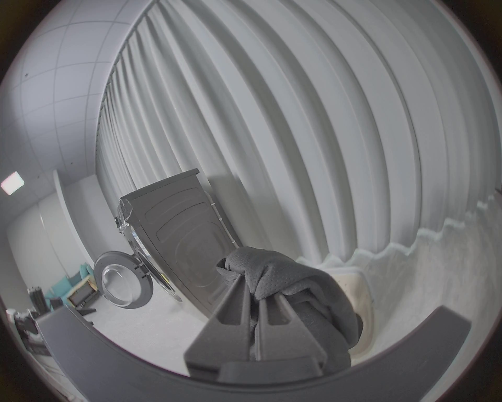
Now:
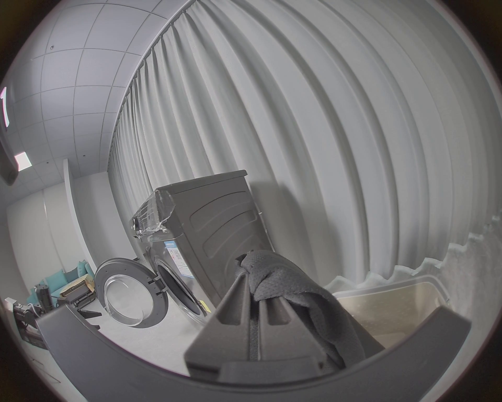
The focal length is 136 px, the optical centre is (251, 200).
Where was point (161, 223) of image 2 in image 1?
[125, 221]
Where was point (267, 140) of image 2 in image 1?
[217, 138]
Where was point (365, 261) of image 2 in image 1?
[319, 243]
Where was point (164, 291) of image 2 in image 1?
[148, 275]
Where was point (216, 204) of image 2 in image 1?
[167, 202]
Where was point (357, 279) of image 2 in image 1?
[314, 259]
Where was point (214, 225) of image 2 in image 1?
[165, 218]
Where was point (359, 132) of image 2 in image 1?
[298, 121]
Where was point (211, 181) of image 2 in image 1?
[164, 184]
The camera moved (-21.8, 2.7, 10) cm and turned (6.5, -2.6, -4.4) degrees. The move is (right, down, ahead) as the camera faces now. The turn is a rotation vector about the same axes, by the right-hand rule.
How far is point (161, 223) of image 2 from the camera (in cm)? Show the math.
In image 1: (125, 221)
Lens distortion: too large to triangulate
Depth by eye: about 27.2 cm
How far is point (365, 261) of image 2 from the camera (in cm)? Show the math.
In image 1: (319, 243)
Lens distortion: too large to triangulate
Depth by eye: about 57.1 cm
